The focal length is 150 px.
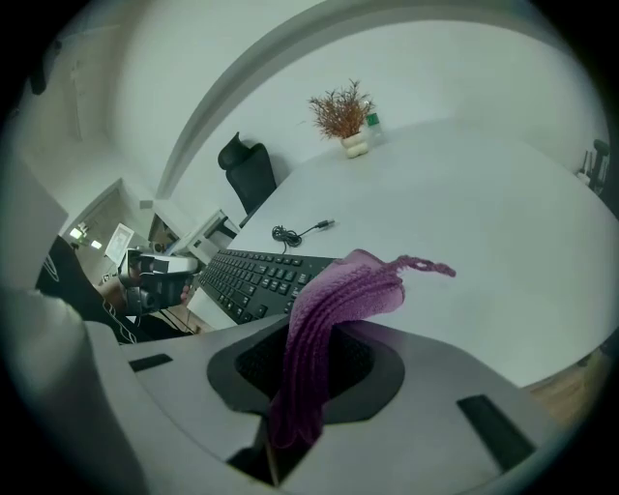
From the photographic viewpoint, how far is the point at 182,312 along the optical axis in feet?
5.590

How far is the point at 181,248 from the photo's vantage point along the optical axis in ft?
4.186

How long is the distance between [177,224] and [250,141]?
2.310 meters

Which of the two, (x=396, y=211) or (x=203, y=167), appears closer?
(x=396, y=211)

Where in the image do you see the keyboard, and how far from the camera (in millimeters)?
(256, 276), 230 millimeters

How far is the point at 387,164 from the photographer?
1.102 ft

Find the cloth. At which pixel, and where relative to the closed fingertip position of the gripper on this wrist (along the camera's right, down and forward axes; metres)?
[329, 309], offset (0.018, -0.017, -0.030)

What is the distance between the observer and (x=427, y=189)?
8.11 inches

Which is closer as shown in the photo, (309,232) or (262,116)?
(309,232)

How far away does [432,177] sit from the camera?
8.57 inches

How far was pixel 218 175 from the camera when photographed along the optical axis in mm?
1175

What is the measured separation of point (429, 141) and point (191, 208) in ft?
7.965

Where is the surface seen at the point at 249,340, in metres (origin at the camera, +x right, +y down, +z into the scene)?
(-0.030, 0.047, 0.062)

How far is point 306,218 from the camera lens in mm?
325

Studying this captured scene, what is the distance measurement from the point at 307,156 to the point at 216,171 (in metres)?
0.893

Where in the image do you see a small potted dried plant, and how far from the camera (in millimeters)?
(343, 118), 409 millimeters

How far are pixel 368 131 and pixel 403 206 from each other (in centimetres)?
75.7

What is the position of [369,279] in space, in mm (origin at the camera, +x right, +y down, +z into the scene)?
(37, 21, 84)

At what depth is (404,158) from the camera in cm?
32.3

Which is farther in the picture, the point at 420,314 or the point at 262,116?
the point at 262,116
